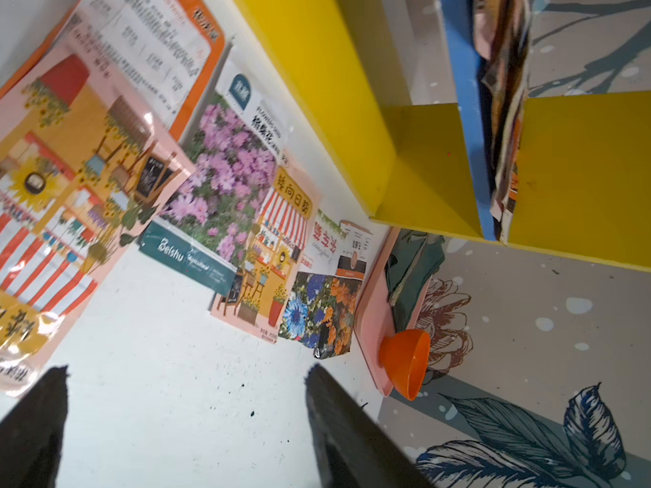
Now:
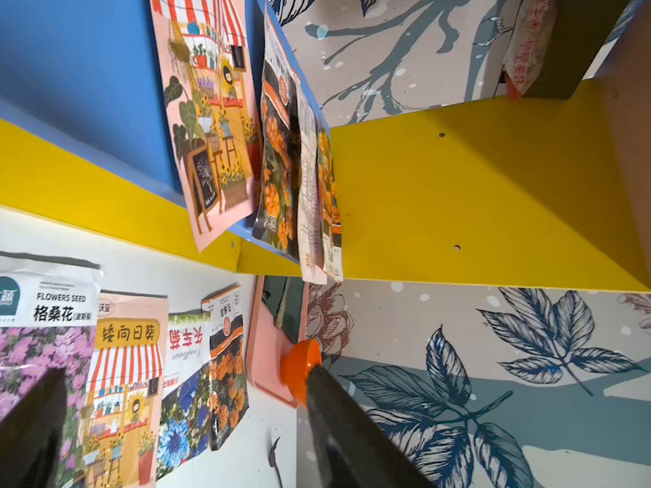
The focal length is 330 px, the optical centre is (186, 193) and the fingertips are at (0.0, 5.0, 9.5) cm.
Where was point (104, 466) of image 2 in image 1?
[253, 282]
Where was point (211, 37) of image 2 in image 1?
out of view
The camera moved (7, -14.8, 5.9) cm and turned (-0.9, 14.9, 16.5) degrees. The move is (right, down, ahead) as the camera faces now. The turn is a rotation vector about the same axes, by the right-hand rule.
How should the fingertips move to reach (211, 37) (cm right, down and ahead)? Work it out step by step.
Same point in image 1: out of view, so can't triangulate
Depth by eye ≈ 17.0 cm
Right of the camera ≈ 1.3 cm
Down from the camera ≈ -7.5 cm
From the fingertips = (right, down, depth) − fingertips = (1.3, -7.5, 17.0) − (0.0, 5.0, 9.5) = (1.3, -12.5, 7.5) cm
If I closed now, would that point be between the fingertips? no
